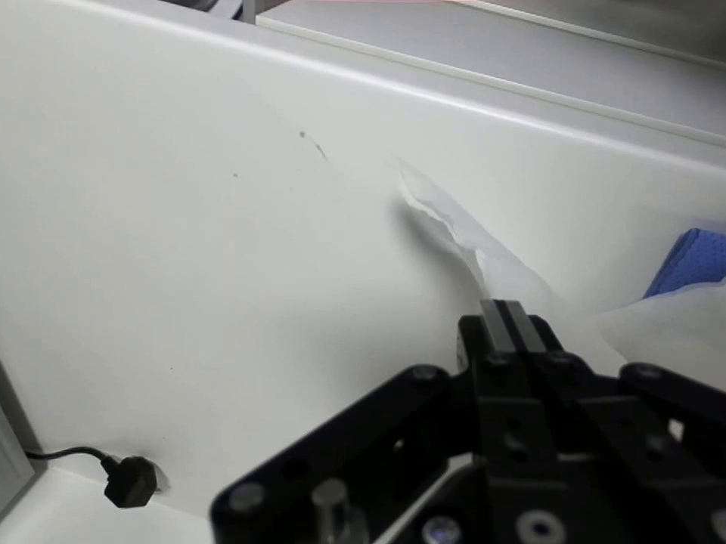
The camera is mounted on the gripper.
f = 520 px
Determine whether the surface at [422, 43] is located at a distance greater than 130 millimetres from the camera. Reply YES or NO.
YES
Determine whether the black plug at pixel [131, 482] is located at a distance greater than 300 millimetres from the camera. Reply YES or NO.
YES
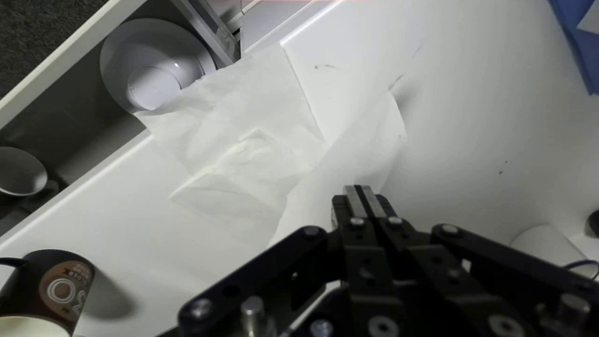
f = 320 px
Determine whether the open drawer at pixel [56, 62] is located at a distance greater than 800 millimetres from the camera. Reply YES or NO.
NO
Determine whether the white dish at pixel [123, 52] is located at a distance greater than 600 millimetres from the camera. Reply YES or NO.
NO
